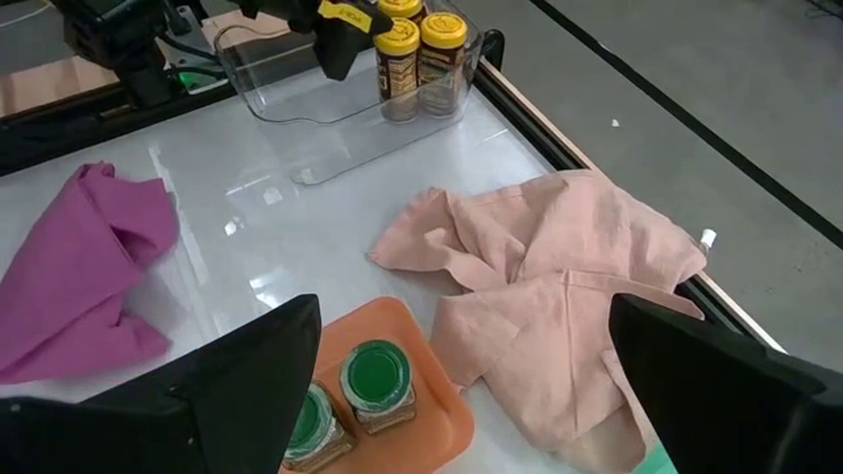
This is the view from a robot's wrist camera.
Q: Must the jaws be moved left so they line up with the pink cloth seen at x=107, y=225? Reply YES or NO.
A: YES.
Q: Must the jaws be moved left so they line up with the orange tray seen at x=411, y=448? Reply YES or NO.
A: YES.
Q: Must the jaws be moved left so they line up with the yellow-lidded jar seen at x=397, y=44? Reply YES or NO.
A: YES.
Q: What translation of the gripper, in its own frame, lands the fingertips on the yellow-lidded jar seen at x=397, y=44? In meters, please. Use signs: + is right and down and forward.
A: (-0.044, -0.090, 0.388)
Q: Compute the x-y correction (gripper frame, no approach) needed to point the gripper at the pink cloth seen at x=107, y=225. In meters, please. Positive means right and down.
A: (-0.309, 0.070)
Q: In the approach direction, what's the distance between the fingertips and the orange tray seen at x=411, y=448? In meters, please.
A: 0.161
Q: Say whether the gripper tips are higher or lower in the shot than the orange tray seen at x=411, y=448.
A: Higher.
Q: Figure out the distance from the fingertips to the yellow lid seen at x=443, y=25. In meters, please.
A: 0.424
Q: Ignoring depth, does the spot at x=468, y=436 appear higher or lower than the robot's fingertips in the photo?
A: Lower.
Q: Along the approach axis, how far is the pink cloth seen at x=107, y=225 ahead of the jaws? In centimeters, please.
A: 27.6
